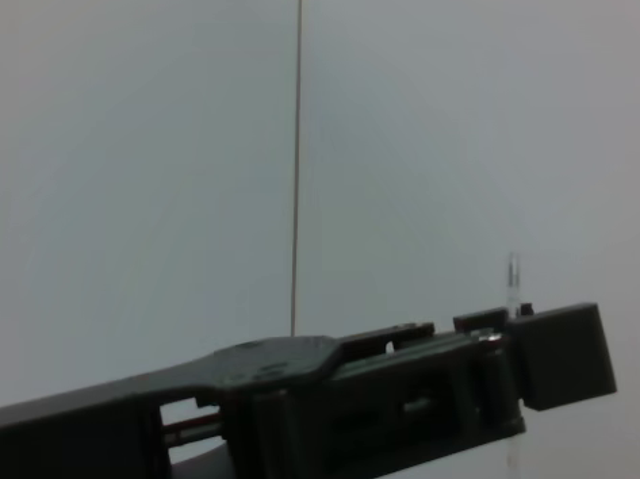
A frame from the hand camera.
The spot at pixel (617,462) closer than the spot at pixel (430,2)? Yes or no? yes
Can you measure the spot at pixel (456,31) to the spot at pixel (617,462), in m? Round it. 0.28 meters
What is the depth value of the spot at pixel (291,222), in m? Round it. 0.57 meters
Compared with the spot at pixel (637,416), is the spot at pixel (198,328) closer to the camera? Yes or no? no
